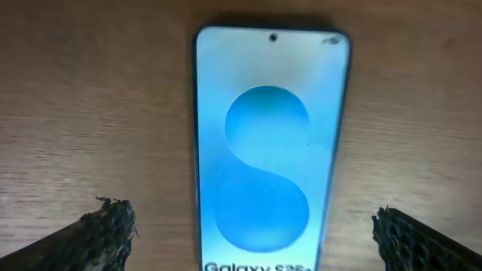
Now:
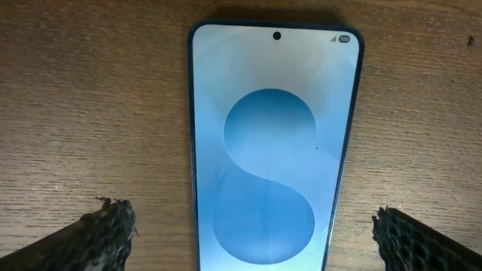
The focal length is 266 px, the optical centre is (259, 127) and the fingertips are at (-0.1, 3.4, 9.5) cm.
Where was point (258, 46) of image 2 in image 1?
[256, 47]
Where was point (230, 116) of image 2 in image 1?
[230, 111]
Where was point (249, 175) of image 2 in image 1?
[248, 166]
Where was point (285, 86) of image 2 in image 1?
[280, 83]
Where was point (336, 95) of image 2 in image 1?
[327, 91]
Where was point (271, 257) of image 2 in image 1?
[268, 245]
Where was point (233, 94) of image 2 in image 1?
[233, 90]
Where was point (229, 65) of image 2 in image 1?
[230, 64]
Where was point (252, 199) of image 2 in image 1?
[251, 190]
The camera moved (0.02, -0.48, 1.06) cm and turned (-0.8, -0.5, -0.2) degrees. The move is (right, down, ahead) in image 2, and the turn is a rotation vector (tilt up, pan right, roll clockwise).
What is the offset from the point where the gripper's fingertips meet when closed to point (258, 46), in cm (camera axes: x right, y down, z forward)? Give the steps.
Same point in image 1: (256, 47)
Lens distortion: small
Without the rotation = (256, 47) rotated by (0.8, 0.5, 0.2) degrees = (259, 43)
Shift in y = 43 - 46 = -3 px, too small to triangulate
Depth ~ 11.5 cm
Right of the camera = (x - centre x) * depth / focal length = (258 - 259) * 11.5 / 266 = 0.0 cm
Down from the camera = (y - centre y) * depth / focal length = (46 - 127) * 11.5 / 266 = -3.5 cm
Offset = (right, down, depth) - fingertips = (0.0, -3.5, 11.5) - (-0.1, 3.4, 9.5) = (0.1, -6.9, 2.0) cm
Between the fingers? no
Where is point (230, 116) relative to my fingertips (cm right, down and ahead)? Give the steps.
Same point in image 1: (230, 111)
Lens distortion: small
Without the rotation = (230, 111) rotated by (0.8, 0.5, 0.2) degrees = (232, 107)
Shift in y = 107 - 116 = -9 px, too small to triangulate
Depth ~ 12.5 cm
Right of the camera = (x - centre x) * depth / focal length = (230 - 259) * 12.5 / 266 = -1.4 cm
Down from the camera = (y - centre y) * depth / focal length = (116 - 127) * 12.5 / 266 = -0.5 cm
Offset = (right, down, depth) - fingertips = (-1.4, -0.5, 12.5) - (-0.1, 3.4, 9.5) = (-1.3, -3.9, 3.0) cm
Between the fingers? no
